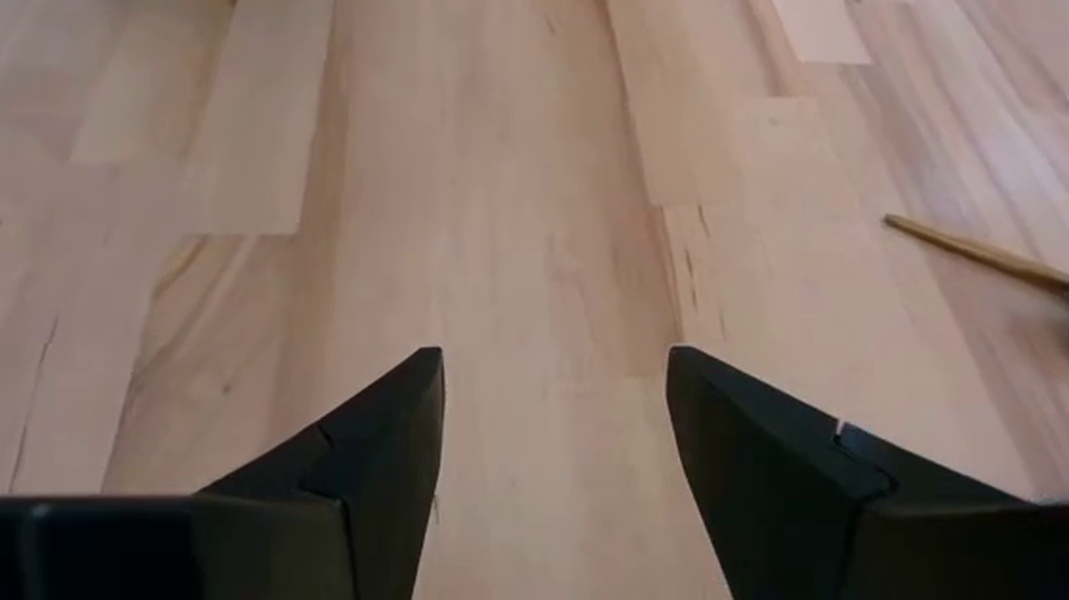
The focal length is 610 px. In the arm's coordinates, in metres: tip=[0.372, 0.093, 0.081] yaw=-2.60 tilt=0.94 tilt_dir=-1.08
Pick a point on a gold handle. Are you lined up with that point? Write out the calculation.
Gold handle: at (979, 251)
Where the gripper would land if it went straight down: (519, 492)
Gap right in the image ≈ 0.194 m
Gap up in the image ≈ 0.100 m
Image right, in the arm's axes = (cos(yaw), sin(yaw)) = (cos(-2.60), sin(-2.60)) = (-0.857, -0.516)
Image up, in the arm's axes = (-sin(yaw), cos(yaw)) = (0.516, -0.857)
Move = gap right * image right + gap up * image up = 0.194 * (-0.857, -0.516) + 0.100 * (0.516, -0.857) = (-0.115, -0.186) m
New position = tip + move = (0.372, 0.093) + (-0.115, -0.186) = (0.257, -0.093) m
Length of the move = sqrt((-0.115)^2 + (-0.186)^2) = 0.219 m
Lined up (within 0.02 m)? 0.219 >= 0.02, so no
